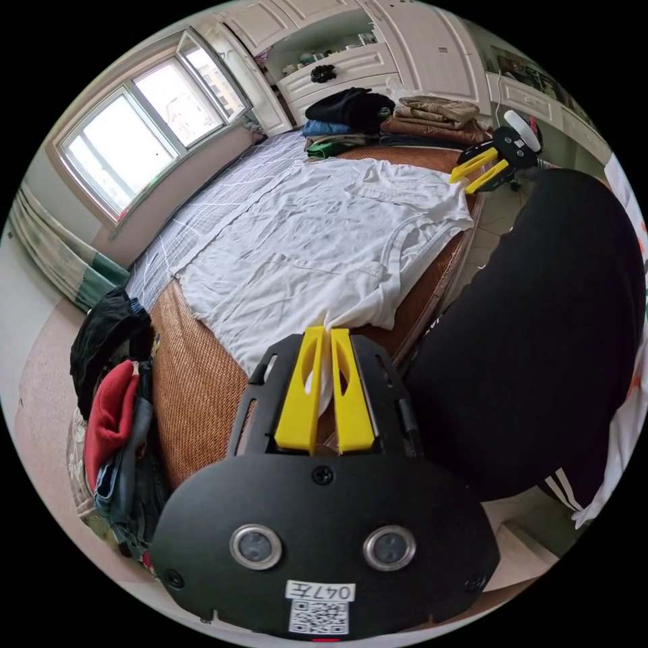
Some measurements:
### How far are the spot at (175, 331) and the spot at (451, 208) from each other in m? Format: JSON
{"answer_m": 1.171}

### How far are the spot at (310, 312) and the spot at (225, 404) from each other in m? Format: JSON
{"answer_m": 0.327}

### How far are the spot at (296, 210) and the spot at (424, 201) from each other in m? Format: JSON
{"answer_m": 0.540}

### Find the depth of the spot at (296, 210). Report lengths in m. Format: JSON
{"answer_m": 0.757}

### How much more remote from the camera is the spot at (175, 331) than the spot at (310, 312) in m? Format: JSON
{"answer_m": 0.212}

